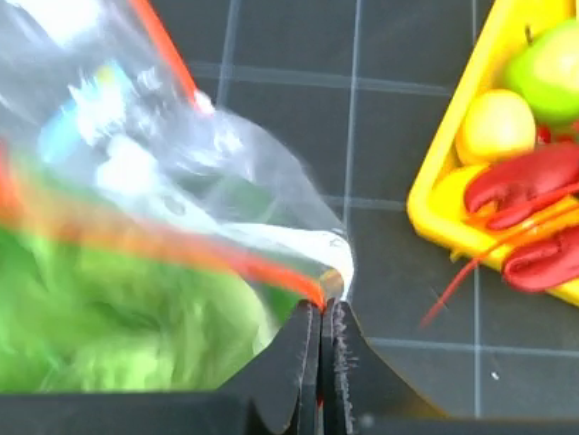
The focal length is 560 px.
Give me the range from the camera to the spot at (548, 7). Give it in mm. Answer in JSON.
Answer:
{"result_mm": 490}
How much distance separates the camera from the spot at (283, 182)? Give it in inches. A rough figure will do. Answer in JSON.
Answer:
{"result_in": 17}
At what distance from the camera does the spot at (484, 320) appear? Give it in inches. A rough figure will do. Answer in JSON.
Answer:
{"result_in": 16}
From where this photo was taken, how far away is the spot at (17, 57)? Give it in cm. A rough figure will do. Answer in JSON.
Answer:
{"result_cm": 45}
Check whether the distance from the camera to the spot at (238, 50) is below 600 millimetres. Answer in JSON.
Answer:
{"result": true}
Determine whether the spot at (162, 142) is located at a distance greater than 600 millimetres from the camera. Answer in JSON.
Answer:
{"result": false}
